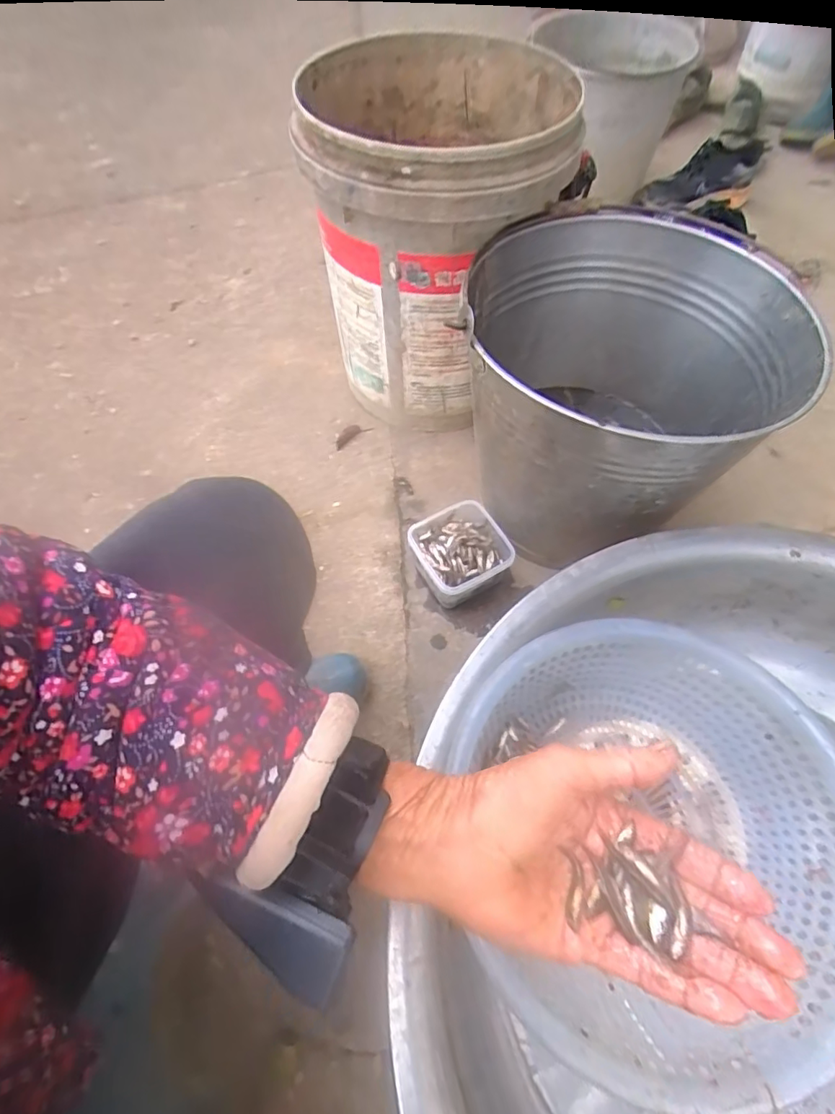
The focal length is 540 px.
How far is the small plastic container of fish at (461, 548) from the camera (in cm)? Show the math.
Endpoints: (420, 576), (501, 529)
Actual size ≈ 11.5 cm
Size in the image = √((501 − 420)² + (576 − 529)²) = 94 px
Distance = focal length × actual size ÷ size in the image = 540 × 11.5 ÷ 94 = 66.1 cm
